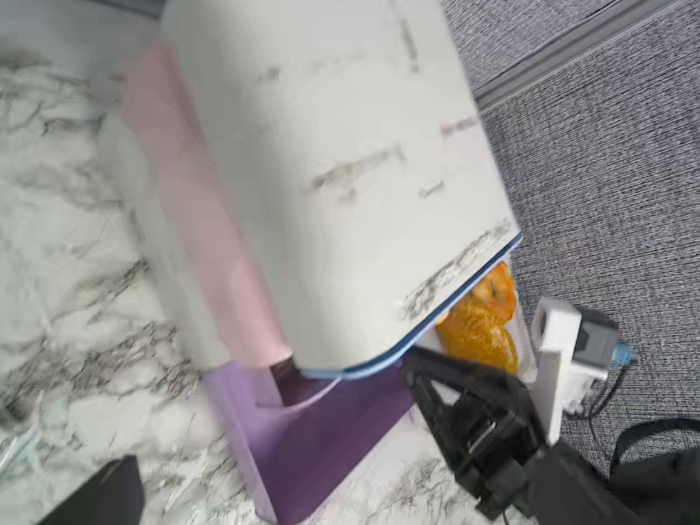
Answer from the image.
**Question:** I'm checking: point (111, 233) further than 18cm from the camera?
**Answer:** Yes

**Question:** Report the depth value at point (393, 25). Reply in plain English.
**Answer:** Looks like 24.5cm.

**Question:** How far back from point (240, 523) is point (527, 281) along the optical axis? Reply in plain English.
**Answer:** Point (527, 281) is 44.4cm farther back.

